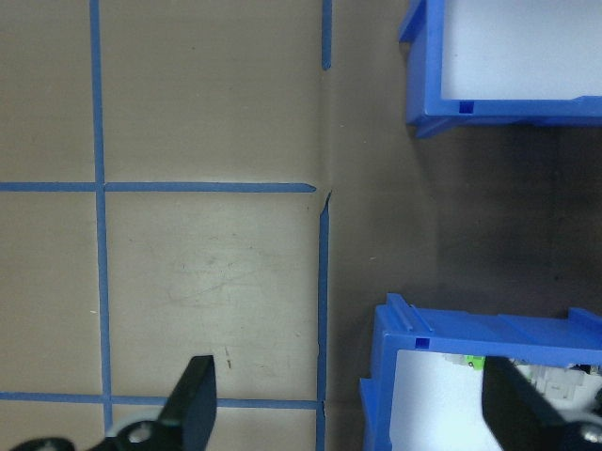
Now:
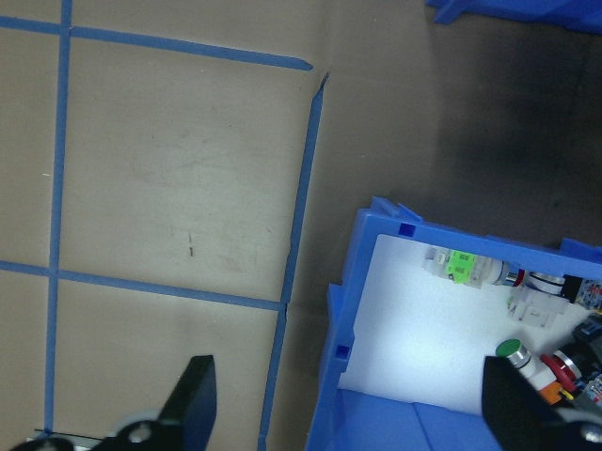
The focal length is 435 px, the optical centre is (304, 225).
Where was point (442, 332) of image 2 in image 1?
[472, 411]
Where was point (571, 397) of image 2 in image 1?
out of view
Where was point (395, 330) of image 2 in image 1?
[428, 415]
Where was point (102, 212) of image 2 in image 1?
[146, 339]
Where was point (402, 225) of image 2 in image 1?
[417, 340]
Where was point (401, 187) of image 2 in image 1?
[411, 281]
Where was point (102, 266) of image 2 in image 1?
[150, 387]
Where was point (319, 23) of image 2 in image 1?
[317, 152]
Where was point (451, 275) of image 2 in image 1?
[470, 363]
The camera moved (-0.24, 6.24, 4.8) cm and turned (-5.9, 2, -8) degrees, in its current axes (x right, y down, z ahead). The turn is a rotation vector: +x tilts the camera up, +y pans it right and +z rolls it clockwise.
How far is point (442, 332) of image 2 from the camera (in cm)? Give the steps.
In image 1: (472, 411)
Lens distortion: small
Corrected for the turn = (472, 411) rotated by (5.9, -2, 8) degrees = (426, 378)
Shift in y = 378 - 332 = 46 px
Pixels from centre = 378 - 225 = 153 px
Depth = (focal length * move down - pixels from centre * move ahead) / shift = (435 * 6.24 - 153 * 4.8) / 46 = (2714.4 - 734.4) / 46 = 1980 / 46 = 43.0 cm
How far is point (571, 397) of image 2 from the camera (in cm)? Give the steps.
In image 1: out of view, so can't triangulate
Estimated depth: about 38.0 cm
